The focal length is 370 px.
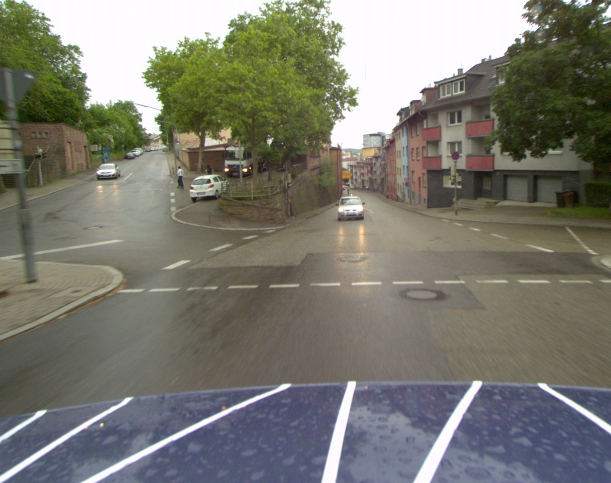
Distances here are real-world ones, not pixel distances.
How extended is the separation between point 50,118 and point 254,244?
46.2 metres

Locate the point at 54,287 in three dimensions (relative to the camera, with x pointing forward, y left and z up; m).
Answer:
(7.91, 4.67, -0.80)

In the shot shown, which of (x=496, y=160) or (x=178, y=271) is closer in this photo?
(x=178, y=271)

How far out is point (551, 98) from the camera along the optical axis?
14192mm

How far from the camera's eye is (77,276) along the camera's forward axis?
28.8 feet

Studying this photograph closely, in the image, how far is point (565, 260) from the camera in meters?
8.75

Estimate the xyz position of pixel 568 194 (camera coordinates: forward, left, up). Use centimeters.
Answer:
(2062, -1610, 278)

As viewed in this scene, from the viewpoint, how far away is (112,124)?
8127 cm

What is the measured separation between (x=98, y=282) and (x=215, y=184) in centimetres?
1675

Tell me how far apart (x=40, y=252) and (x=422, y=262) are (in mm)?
11432

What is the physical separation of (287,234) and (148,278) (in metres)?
8.64

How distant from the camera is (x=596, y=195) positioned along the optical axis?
64.1 feet

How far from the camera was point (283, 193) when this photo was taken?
91.7ft

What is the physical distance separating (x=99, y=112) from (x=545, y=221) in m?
86.5

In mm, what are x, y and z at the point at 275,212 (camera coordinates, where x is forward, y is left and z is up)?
(21621, 1566, 1740)

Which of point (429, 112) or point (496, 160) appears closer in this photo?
point (496, 160)

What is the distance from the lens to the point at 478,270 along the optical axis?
7739mm

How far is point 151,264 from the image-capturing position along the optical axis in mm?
10286

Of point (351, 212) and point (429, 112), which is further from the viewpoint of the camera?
point (429, 112)

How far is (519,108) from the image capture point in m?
15.9

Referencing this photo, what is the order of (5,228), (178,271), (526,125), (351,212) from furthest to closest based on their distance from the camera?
(351,212) → (5,228) → (526,125) → (178,271)

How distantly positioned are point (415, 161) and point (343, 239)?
32944 millimetres

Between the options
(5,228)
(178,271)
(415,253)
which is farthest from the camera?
(5,228)
